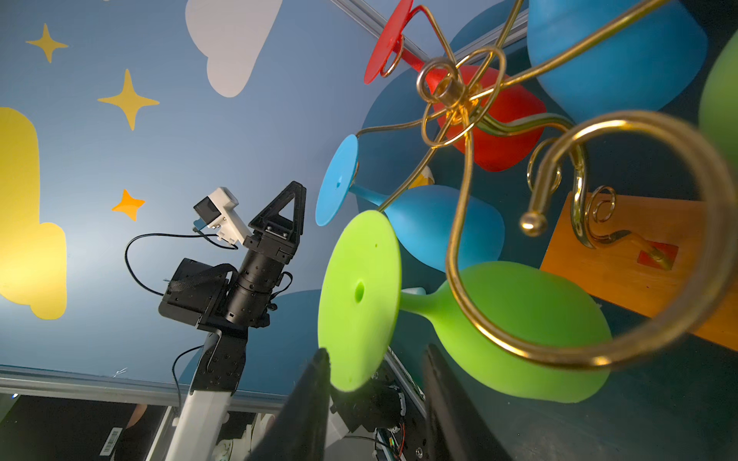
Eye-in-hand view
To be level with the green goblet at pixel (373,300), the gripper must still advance 2 cm.
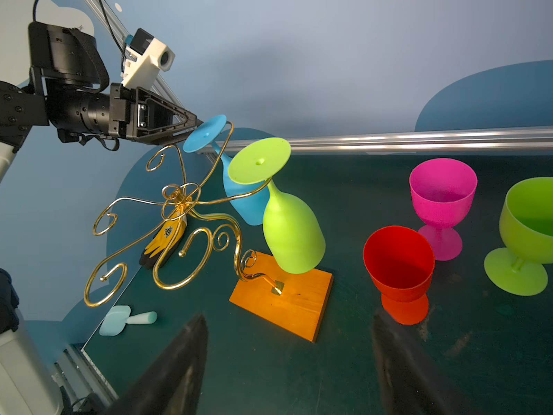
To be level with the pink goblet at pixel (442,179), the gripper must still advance 28 cm.
